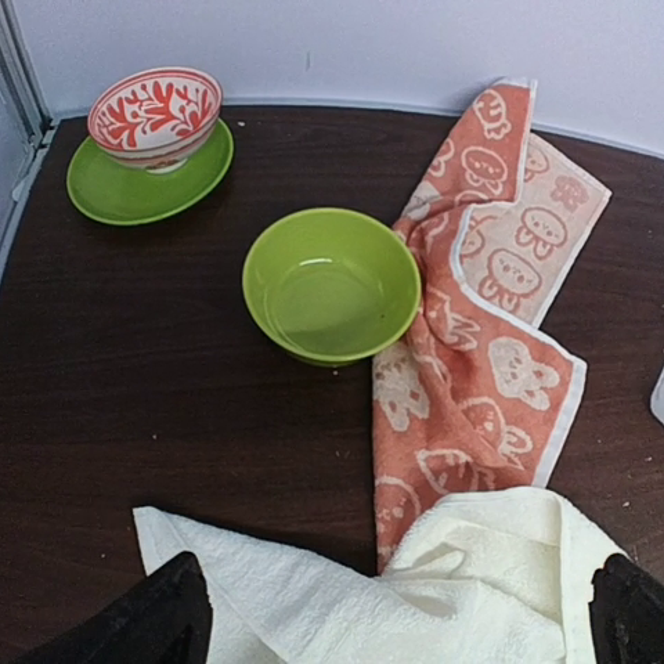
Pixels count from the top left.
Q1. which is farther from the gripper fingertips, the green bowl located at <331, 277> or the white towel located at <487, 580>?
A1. green bowl

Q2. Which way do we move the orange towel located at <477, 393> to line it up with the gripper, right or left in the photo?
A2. left

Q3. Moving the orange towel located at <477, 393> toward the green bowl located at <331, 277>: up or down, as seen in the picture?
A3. up

